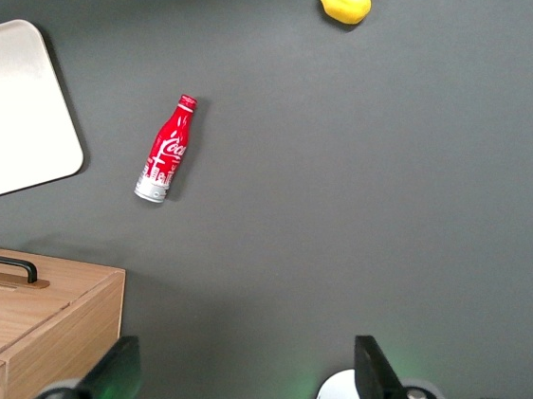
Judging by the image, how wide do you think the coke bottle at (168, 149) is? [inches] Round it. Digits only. 2
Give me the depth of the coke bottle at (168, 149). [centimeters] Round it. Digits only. 62
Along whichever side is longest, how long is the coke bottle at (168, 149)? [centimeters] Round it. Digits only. 20
